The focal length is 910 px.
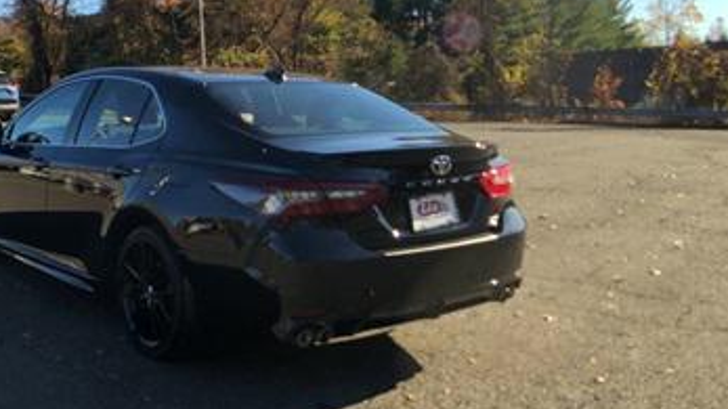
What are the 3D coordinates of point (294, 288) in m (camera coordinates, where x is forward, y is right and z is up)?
(4.00, -0.31, -0.37)

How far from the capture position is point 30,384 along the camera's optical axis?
14.3ft

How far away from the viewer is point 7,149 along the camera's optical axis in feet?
20.9

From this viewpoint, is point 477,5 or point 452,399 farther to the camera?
point 477,5

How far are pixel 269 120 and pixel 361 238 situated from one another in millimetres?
951

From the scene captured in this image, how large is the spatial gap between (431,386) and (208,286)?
121 centimetres

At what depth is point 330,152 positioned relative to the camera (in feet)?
13.7

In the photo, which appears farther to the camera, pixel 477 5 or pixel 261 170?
pixel 477 5

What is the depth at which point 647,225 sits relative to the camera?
9241 millimetres

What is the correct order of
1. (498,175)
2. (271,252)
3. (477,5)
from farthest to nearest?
(477,5) > (498,175) > (271,252)

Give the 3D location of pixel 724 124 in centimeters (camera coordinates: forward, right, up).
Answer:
(2581, 963, 213)

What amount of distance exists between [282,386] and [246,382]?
19 cm

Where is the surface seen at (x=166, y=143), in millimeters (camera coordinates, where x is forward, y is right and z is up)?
(4723, -1043, 323)

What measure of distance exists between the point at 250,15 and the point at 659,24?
21.6 metres

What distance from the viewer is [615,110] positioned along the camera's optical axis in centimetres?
2826

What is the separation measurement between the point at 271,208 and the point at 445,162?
35.7 inches

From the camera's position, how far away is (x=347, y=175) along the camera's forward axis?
4.10 metres

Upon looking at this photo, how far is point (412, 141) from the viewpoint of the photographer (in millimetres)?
4551

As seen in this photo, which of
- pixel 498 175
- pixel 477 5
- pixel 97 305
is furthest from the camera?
pixel 477 5

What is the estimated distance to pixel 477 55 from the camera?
35660 mm

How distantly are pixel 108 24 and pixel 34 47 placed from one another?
6.07m

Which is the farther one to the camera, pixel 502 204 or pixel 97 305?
pixel 97 305

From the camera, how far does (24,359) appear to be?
15.5 ft
